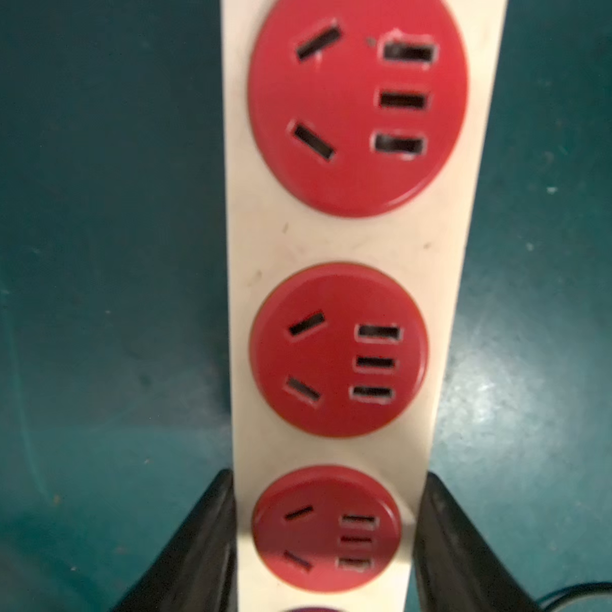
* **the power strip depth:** 0.063 m
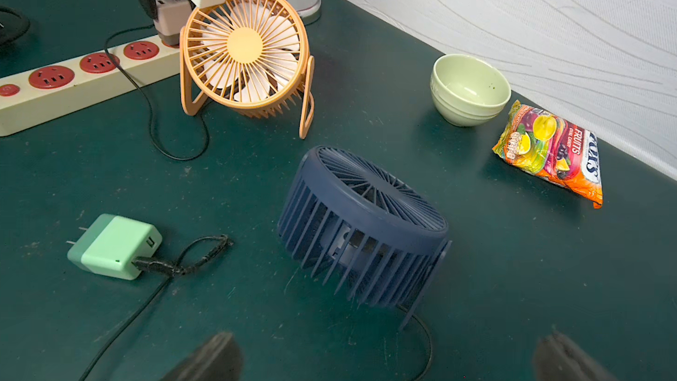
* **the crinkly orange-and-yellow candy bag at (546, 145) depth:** 0.432 m
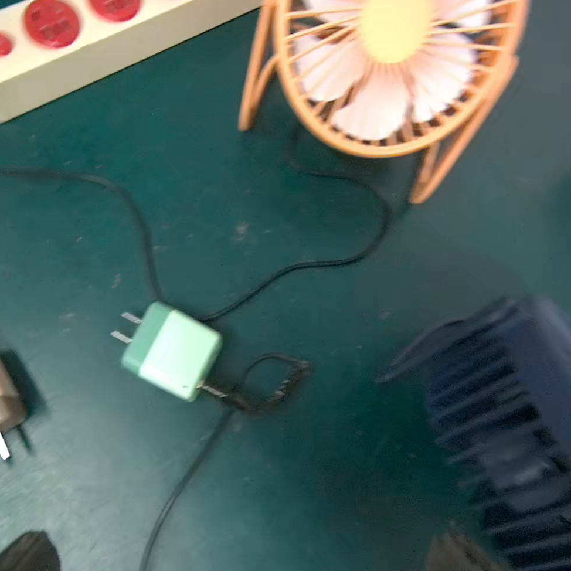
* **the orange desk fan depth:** 0.233 m
